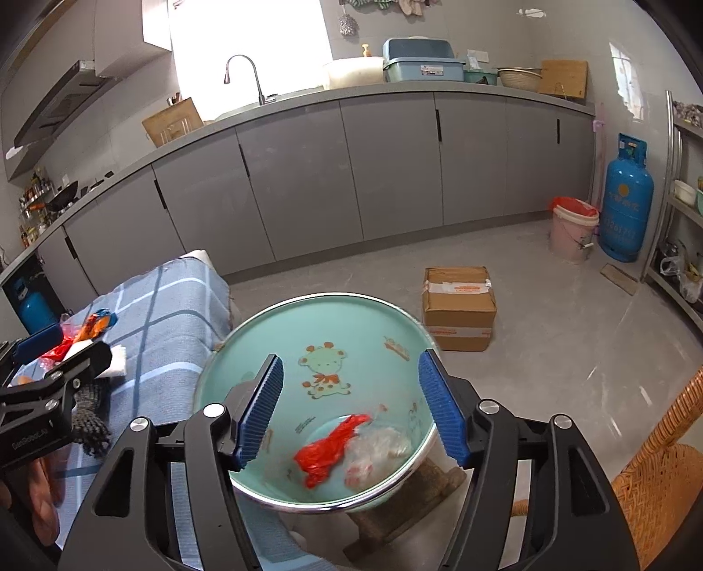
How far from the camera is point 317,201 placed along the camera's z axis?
44.19 inches

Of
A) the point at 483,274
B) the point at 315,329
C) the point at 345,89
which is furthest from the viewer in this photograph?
the point at 345,89

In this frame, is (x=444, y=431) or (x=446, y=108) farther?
(x=446, y=108)

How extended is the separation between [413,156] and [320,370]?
1023 millimetres

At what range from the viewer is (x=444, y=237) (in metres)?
1.321

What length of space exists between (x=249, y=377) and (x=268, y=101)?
1470 mm

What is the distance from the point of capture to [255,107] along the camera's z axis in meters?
0.837

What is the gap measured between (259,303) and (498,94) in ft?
4.881

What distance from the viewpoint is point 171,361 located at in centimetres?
24.3

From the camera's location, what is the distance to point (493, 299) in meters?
0.687

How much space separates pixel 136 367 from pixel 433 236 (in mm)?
1313

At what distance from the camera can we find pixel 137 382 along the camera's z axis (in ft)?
0.723

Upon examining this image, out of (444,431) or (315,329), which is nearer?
(444,431)

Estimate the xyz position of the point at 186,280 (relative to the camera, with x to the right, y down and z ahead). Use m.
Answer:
(-0.271, -0.014, 0.399)

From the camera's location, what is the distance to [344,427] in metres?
0.361

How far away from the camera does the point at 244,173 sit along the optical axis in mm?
997

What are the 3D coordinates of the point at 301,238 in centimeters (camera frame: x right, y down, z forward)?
(-21.3, -22.6, 121.4)

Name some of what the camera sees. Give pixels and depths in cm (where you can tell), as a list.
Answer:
- red plastic bag (329,449): 33.0 cm
- blue gas cylinder (625,202)
- pink bucket (573,230): 88.4 cm
- cardboard box (460,303): 70.7 cm
- teal basin (352,315): 29.2 cm
- wicker chair (658,466)
